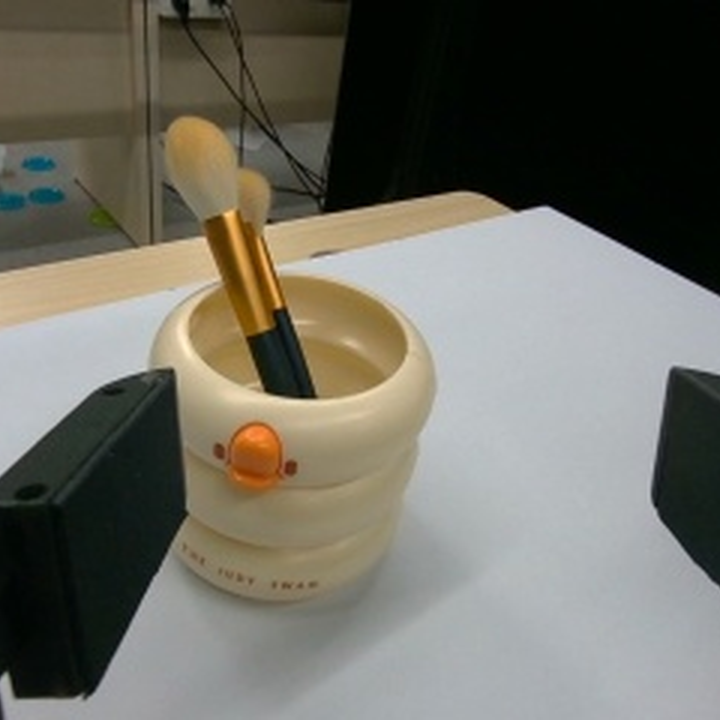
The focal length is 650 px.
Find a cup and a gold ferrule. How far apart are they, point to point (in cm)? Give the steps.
Cup: pixel (295, 463), depth ≈ 19.9 cm
Gold ferrule: pixel (229, 238), depth ≈ 23.4 cm
Offset across the image ≈ 8.0 cm
Depth offset = 23.4 − 19.9 = 3.5 cm
Straight-line distance = √(offset across the image² + depth offset²) = √(8.0² + 3.5²) = 8.7 cm
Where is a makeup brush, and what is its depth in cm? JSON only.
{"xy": [199, 154], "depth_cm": 22.6}
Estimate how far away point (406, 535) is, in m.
0.291
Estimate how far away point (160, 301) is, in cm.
40.8
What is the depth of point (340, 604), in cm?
25.7
